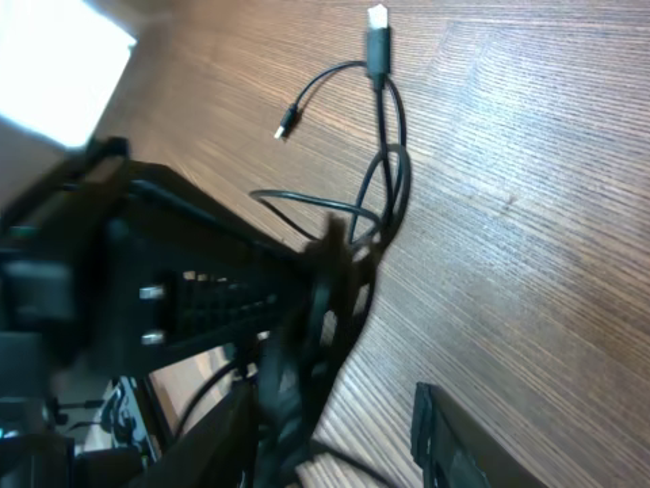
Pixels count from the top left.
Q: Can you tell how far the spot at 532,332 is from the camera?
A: Around 0.213 meters.
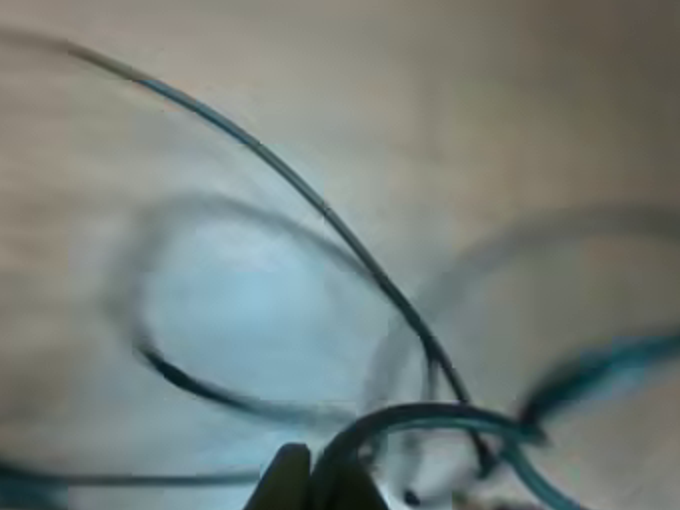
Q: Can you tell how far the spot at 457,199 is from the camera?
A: Around 0.384 meters.
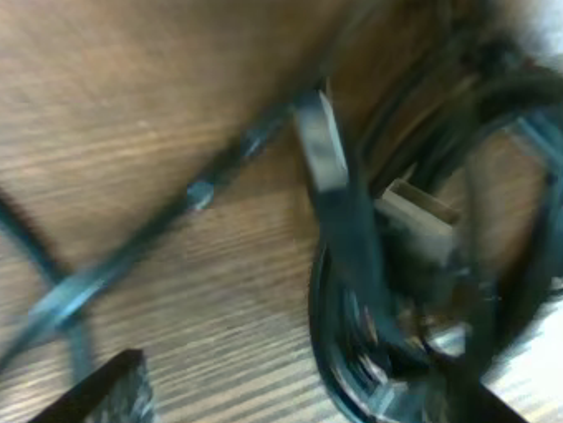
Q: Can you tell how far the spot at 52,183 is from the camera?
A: Around 0.099 meters.
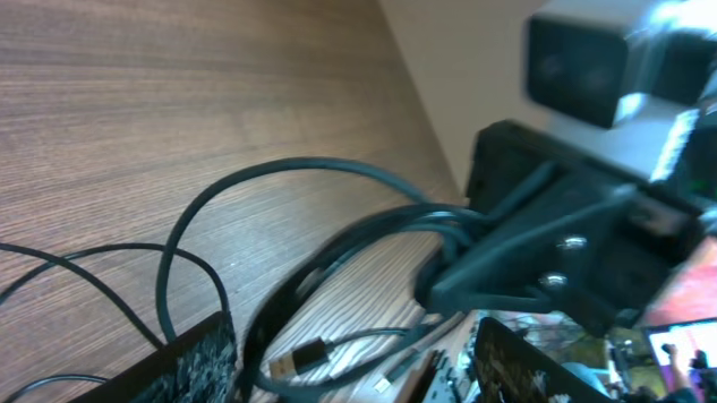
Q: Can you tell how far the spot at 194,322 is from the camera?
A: Around 0.319 meters.
